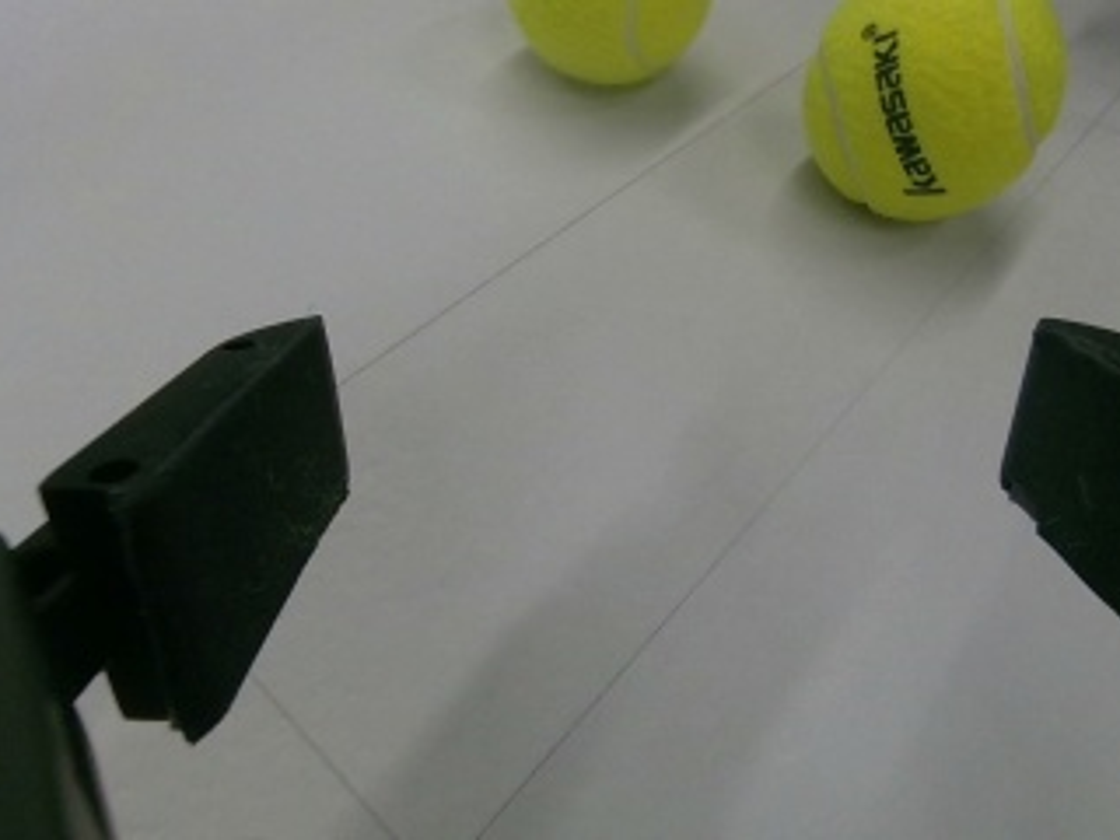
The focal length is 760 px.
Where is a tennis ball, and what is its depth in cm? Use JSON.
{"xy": [932, 96], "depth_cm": 18.2}
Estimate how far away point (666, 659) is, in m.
0.15
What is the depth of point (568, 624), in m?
0.15
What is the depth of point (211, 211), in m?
0.21
